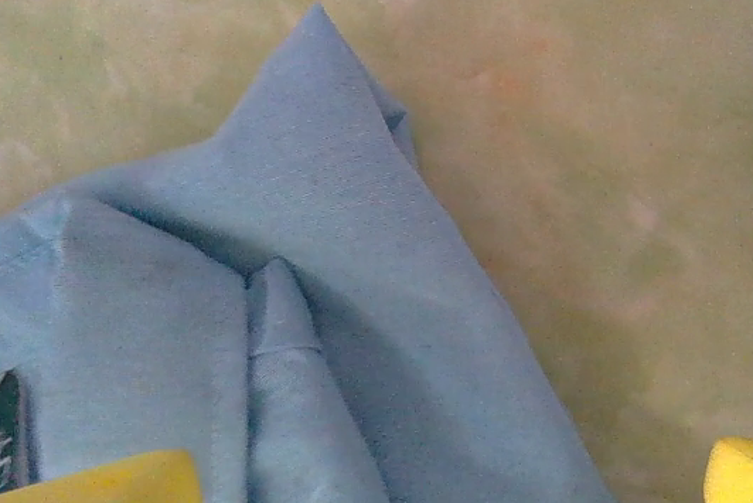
Q: how far are the fingertips from the dark neck label? No need to be exact.
142 millimeters
